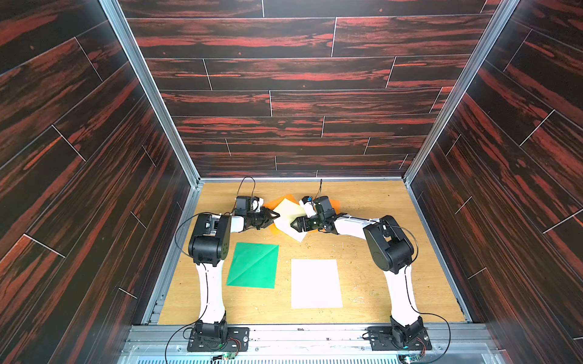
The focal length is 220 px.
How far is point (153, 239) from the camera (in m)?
0.907
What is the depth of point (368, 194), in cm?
117.4
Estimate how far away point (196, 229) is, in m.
0.615
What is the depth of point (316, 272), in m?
0.908
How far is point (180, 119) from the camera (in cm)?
97.8
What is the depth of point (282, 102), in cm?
90.2
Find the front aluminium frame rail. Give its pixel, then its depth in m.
(339, 344), 0.739 m
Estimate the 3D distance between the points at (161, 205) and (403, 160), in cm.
119.1
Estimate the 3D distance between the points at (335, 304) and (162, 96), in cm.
105.8
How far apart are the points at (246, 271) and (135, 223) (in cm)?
44.5
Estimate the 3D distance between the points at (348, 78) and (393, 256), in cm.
66.4
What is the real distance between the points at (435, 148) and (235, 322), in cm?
113.9
